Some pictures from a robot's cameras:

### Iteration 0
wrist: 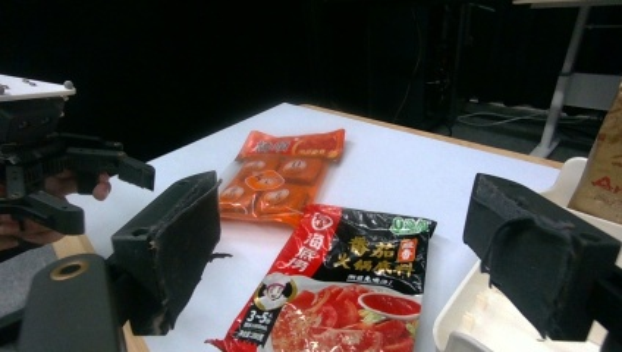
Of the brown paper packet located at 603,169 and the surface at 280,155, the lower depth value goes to the brown paper packet located at 603,169.

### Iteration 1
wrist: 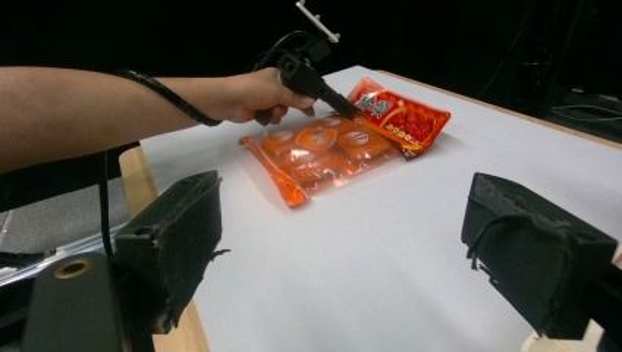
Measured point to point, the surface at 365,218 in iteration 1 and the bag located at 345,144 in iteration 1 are 131 millimeters apart.
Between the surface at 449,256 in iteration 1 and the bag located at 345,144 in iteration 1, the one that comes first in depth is the surface at 449,256 in iteration 1.
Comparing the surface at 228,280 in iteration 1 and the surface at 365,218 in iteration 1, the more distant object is the surface at 365,218 in iteration 1.
